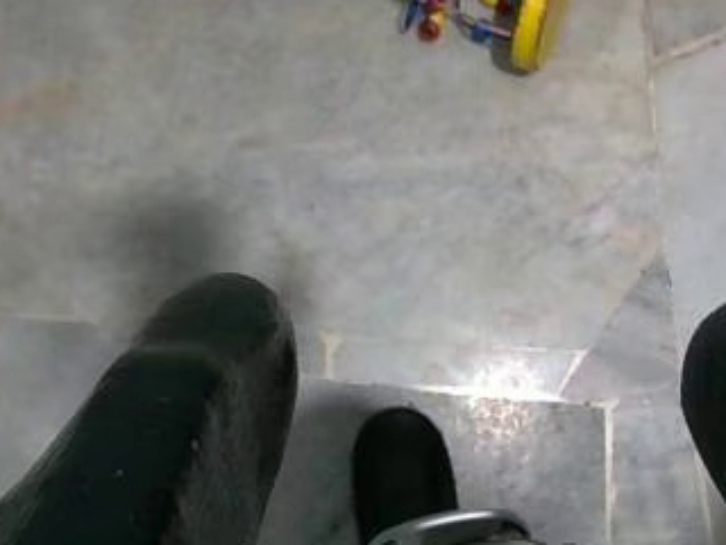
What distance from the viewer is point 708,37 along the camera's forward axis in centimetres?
67.6

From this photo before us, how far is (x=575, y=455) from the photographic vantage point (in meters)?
0.656

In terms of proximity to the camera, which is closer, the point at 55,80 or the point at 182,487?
the point at 182,487

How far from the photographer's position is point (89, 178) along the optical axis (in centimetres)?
67.9

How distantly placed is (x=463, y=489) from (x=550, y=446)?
0.069 m

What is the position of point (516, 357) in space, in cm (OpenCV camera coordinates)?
(11.2, 6.2, 66.3)

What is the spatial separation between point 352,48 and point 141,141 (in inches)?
6.67

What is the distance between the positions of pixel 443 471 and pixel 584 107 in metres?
0.285

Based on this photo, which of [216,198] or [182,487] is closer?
[182,487]

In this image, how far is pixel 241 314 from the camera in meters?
0.090

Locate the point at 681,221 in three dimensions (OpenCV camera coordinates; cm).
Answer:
(23.7, -3.8, 66.6)

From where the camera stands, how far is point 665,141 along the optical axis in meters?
0.671

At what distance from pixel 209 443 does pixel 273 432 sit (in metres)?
0.024

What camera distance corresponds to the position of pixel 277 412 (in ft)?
0.313

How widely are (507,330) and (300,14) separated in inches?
11.01

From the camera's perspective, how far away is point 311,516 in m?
0.660

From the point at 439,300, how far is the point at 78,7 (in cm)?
34.4

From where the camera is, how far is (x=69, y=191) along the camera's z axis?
26.70 inches

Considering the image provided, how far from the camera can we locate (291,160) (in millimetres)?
679

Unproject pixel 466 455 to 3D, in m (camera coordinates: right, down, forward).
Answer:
(0.075, 0.131, 0.658)
